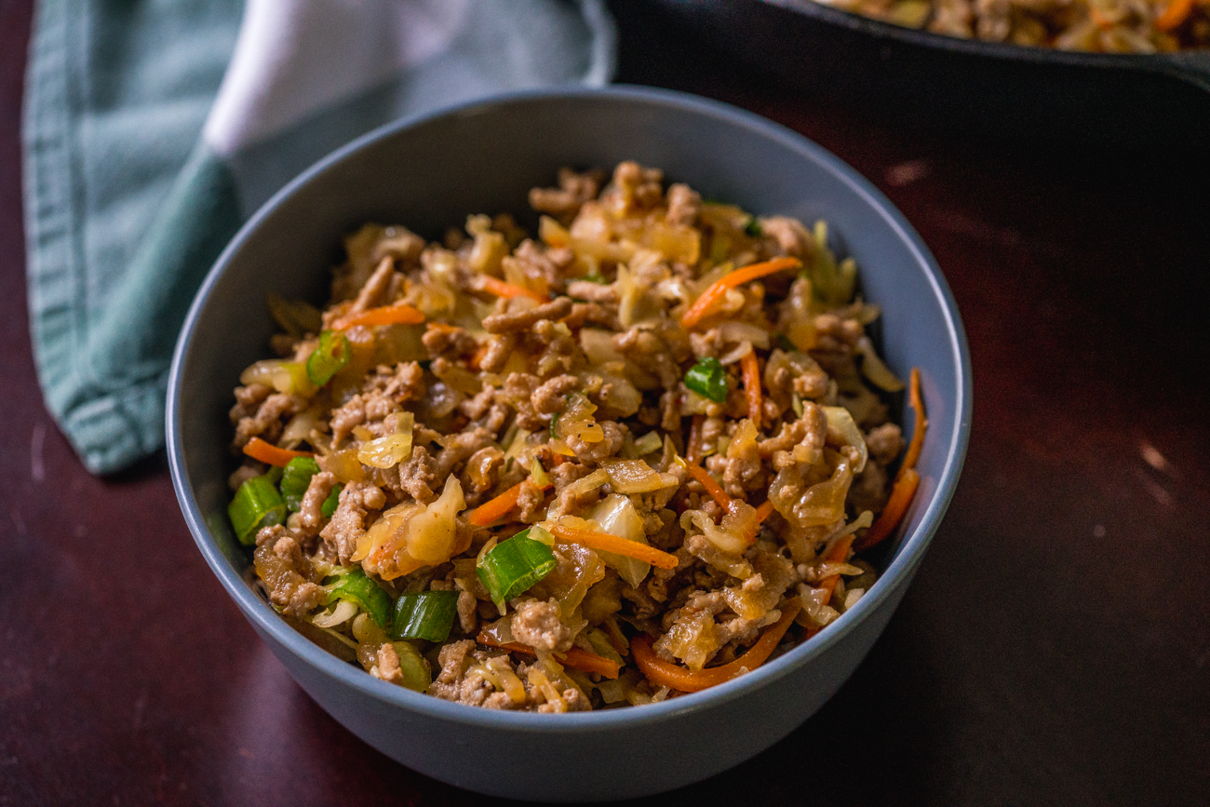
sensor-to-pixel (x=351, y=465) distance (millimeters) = 331
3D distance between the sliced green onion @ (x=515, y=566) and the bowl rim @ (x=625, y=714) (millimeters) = 41
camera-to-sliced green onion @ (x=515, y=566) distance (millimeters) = 306
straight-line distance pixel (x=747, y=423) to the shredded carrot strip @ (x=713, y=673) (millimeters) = 54
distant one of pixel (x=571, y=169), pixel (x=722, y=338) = pixel (x=571, y=169)
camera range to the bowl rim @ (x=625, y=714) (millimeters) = 280
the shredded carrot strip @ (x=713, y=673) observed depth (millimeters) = 307
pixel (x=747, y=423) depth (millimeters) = 330
